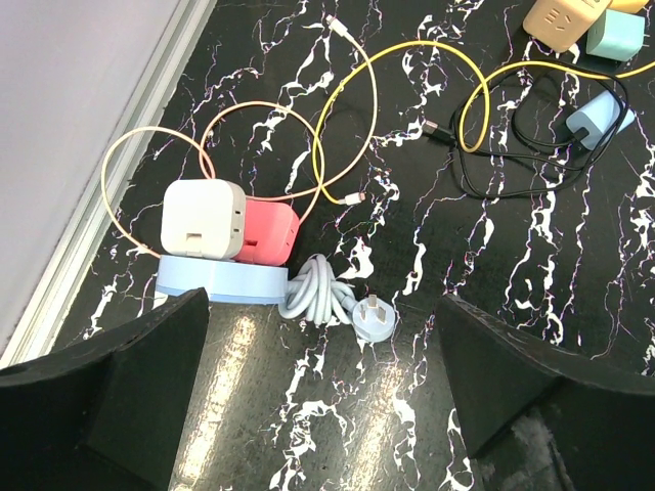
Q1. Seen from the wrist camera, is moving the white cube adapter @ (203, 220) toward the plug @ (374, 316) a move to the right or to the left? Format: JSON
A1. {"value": "right"}

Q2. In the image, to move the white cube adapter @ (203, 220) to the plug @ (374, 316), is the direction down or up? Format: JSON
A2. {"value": "down"}

